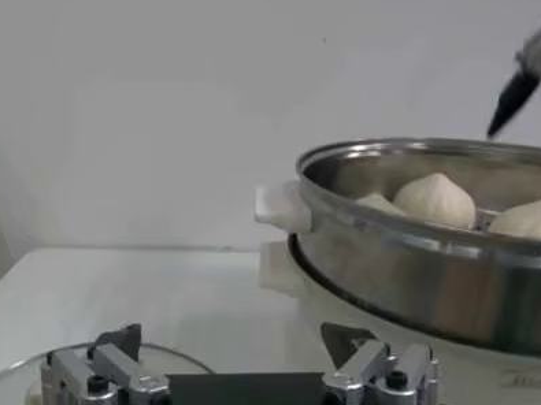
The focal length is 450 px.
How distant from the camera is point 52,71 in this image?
0.630 meters

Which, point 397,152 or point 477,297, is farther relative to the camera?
point 397,152

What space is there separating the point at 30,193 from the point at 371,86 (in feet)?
1.797

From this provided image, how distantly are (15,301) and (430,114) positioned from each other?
0.635m

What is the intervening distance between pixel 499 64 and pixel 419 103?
0.366 feet

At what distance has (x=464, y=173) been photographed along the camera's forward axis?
0.496 m

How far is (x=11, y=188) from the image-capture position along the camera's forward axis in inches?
26.69

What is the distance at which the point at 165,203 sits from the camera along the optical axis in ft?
2.319

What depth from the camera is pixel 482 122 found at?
0.698 m

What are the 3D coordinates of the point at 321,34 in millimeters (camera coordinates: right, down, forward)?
(67, -229, 644)

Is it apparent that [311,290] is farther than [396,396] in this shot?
Yes

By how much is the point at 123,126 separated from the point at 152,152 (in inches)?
2.27

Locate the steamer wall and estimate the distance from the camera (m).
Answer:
(451, 285), 0.275 m

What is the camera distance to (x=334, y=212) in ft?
1.043

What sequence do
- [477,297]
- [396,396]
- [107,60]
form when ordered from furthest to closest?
[107,60]
[477,297]
[396,396]

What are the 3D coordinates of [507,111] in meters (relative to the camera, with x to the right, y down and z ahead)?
(0.214, -0.082, 0.446)

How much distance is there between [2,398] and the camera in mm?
386

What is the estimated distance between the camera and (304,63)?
0.655 m
